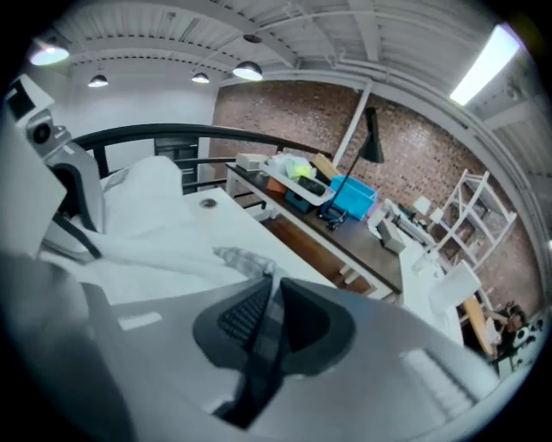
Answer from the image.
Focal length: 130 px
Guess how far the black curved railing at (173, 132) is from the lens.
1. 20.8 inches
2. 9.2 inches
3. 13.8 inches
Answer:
1. 20.8 inches
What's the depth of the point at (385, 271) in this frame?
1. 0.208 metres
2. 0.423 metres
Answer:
2. 0.423 metres
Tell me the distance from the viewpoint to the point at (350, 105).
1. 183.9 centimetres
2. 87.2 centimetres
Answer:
1. 183.9 centimetres
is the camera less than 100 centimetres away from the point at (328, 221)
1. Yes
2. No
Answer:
1. Yes
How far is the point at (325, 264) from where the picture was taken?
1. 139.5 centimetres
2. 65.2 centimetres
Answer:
1. 139.5 centimetres
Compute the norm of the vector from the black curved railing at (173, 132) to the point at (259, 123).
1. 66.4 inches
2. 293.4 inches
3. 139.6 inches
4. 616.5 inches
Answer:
3. 139.6 inches
